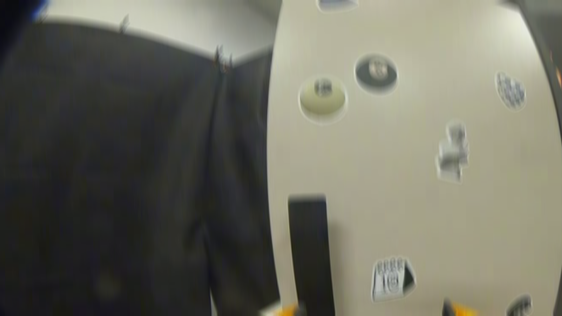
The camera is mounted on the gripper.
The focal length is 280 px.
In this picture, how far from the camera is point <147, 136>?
roughly 97.9 centimeters
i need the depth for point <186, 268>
roughly 90.1 centimeters
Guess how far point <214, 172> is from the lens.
roughly 106.5 centimeters
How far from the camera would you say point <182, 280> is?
roughly 87.0 centimeters
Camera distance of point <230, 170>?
roughly 102.6 centimeters
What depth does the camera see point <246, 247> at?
roughly 92.5 centimeters
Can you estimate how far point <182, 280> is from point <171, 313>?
roughly 15.1 centimeters
